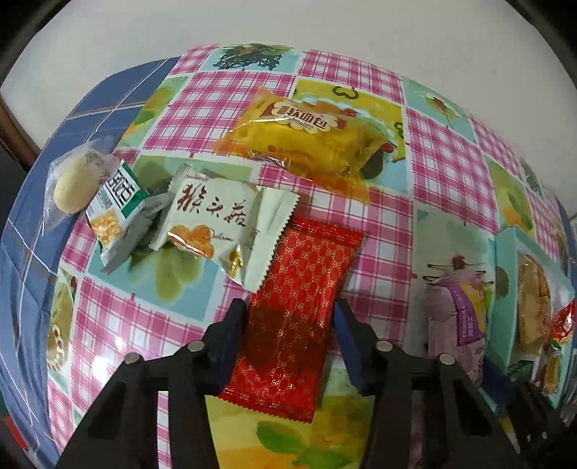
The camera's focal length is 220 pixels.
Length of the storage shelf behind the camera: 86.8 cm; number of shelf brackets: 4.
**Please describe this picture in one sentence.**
A black two-fingered gripper reaches over several small snack packets on a colourful checked and patterned cloth, with a teal container of more packets at the right.

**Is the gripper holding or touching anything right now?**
Its two black fingers are on either side of a flat red packet, though it isn't clear whether they are touching it.

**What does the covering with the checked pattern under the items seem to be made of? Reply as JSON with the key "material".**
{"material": "fabric"}

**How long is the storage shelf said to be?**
86.8 cm

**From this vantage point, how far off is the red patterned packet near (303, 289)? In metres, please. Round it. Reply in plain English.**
The range from the camera to the red patterned packet near (303, 289) is 0.12 meters.

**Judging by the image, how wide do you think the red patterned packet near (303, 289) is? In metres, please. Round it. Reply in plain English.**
The physical width of the red patterned packet near (303, 289) comes out to 0.05 meters.

